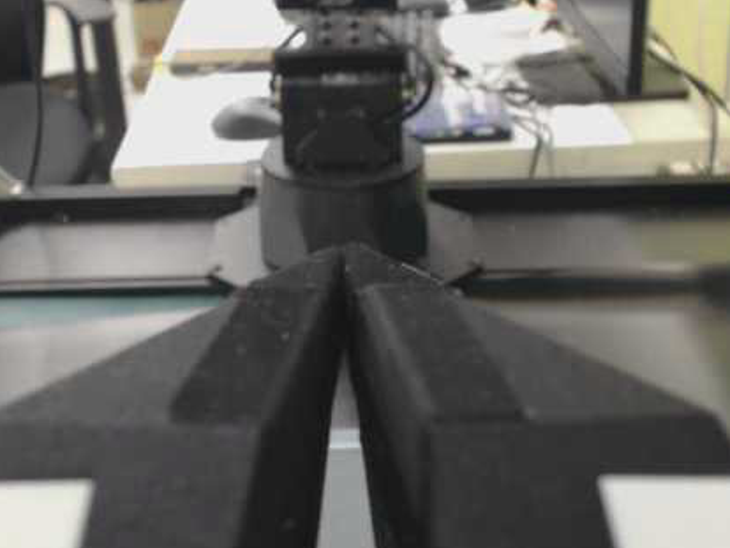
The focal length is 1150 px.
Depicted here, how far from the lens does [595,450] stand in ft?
0.269

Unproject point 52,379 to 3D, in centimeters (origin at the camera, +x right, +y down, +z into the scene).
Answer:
(-19.3, 6.5, 70.4)

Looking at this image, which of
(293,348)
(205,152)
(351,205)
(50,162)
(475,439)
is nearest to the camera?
(475,439)

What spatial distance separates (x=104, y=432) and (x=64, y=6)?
169.5 centimetres

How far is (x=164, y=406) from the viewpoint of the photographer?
90mm

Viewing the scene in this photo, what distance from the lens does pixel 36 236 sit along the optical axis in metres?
0.871

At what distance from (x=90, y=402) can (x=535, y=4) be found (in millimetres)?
1588

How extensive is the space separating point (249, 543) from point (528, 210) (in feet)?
2.805

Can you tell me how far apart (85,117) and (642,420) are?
185.3 cm

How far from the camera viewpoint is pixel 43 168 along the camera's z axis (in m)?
1.668

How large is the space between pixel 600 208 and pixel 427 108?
0.383 meters

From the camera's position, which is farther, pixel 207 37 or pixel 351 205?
pixel 207 37

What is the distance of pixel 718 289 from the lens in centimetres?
79.5

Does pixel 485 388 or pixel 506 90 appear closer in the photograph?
pixel 485 388

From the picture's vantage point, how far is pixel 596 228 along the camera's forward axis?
2.935ft

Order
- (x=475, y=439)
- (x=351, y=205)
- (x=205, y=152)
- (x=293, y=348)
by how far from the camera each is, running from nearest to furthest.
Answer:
(x=475, y=439)
(x=293, y=348)
(x=351, y=205)
(x=205, y=152)

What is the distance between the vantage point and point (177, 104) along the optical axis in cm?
124.4

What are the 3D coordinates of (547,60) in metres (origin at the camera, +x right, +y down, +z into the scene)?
(0.224, -0.262, 1.408)

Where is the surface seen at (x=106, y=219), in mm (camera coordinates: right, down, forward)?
(-204, -43, 897)

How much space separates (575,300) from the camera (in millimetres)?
785

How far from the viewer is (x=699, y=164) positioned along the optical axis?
1.208 meters

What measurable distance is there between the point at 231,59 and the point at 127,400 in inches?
51.28
